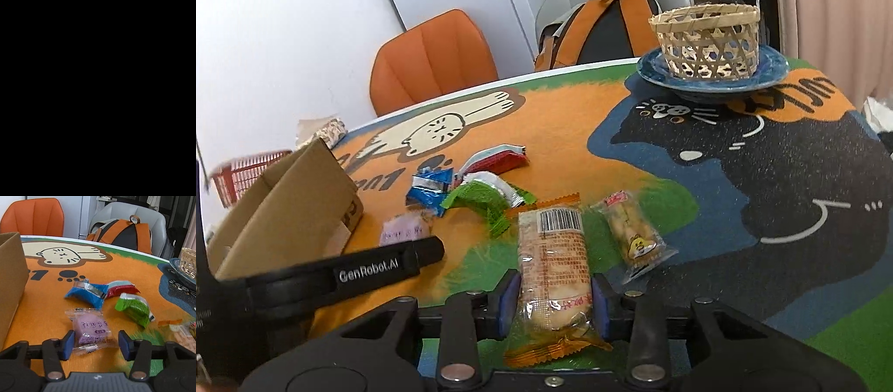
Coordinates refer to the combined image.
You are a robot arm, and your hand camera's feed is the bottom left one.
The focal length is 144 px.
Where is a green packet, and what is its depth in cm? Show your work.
Pixel: (134, 308)
Endpoints: (130, 317), (143, 297)
Span in pixels = √((143 - 130)² + (317 - 297)²) = 24 px
Actual span ≈ 3.4 cm
Depth = focal length × actual span / span in pixels = 144 × 3.4 / 24 = 20.4 cm
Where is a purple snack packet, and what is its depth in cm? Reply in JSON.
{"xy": [92, 328], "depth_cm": 14.8}
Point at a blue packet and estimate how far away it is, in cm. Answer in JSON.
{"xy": [86, 294], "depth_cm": 20.3}
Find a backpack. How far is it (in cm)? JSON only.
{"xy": [125, 236], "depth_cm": 67.6}
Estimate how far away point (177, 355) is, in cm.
8.2
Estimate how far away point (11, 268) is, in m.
0.14
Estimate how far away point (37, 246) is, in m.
0.39
